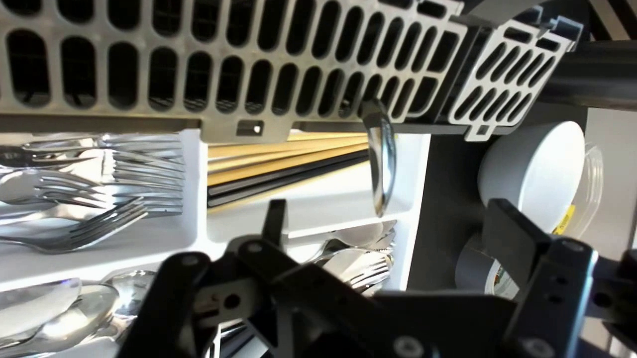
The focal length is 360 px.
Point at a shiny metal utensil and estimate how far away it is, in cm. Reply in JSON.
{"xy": [381, 139], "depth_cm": 15.2}
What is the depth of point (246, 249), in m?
0.114
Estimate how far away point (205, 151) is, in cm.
24.8
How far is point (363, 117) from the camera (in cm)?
16.9
